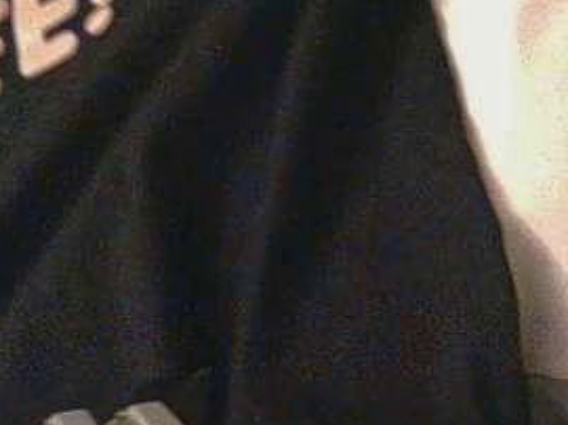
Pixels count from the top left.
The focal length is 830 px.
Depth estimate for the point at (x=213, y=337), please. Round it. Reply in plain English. Looking through the camera, the point at (x=213, y=337) is about 10 inches away.
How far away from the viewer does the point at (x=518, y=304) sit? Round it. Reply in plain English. The point at (x=518, y=304) lies at roughly 9 inches from the camera.
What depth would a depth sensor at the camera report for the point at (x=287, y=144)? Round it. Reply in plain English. Looking through the camera, the point at (x=287, y=144) is about 10 inches away.
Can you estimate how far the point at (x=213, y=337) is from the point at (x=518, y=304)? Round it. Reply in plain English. The distance separating the point at (x=518, y=304) and the point at (x=213, y=337) is roughly 4 inches.
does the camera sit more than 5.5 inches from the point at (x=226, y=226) Yes
